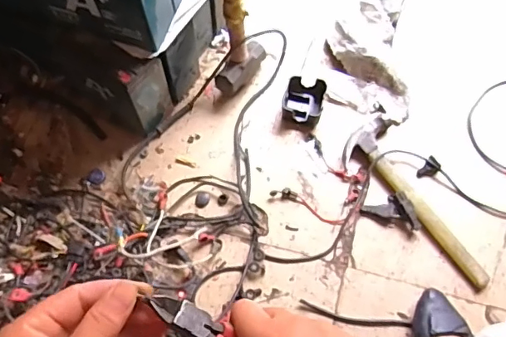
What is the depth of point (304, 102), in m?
0.876
